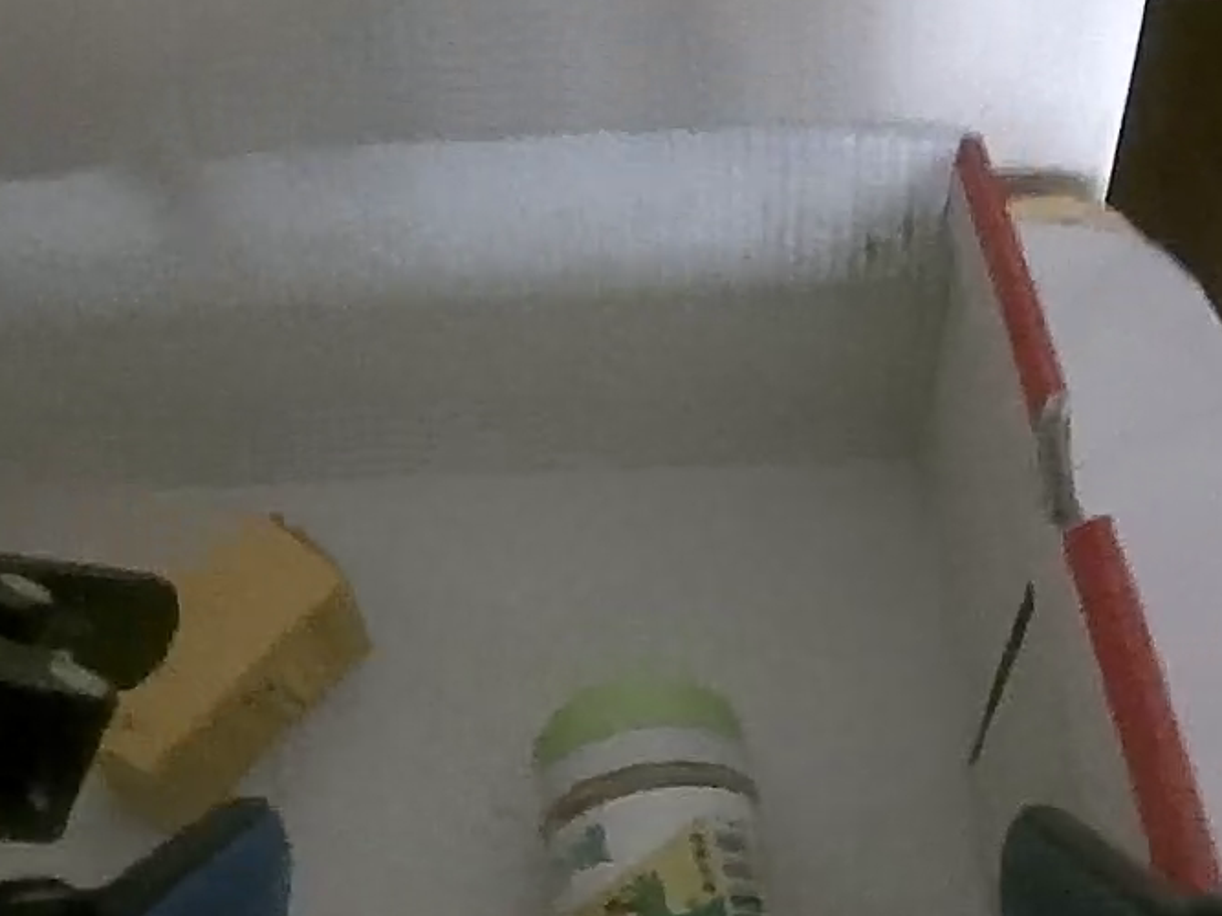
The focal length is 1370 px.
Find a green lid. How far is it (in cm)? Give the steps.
Position in the image: (638, 719)
Edge pixels: (541, 729), (730, 704)
Span in the image = sqrt((730 - 541)**2 + (729 - 704)**2) = 191 px
Actual span ~ 3.8 cm
Depth = focal length * actual span / span in the image = 1370 * 3.8 / 191 = 27.3 cm
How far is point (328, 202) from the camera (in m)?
0.295
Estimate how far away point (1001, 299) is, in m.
0.259
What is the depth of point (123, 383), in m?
0.330
